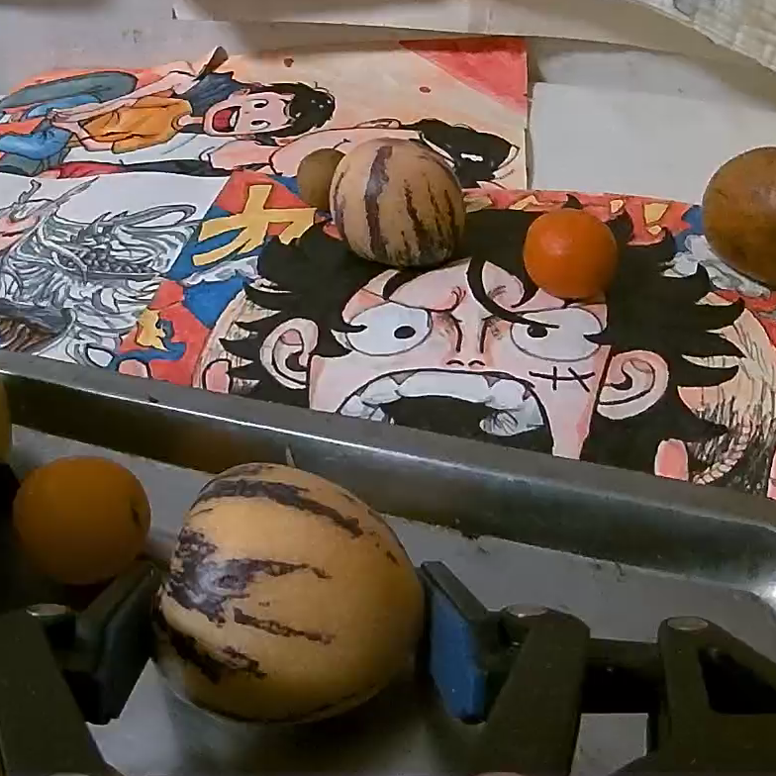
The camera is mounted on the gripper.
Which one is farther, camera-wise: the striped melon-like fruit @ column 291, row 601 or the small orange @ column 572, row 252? The small orange.
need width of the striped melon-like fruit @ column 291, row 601 ~4.4 centimetres.
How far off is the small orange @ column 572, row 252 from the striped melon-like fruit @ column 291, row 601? ~17.5 centimetres.
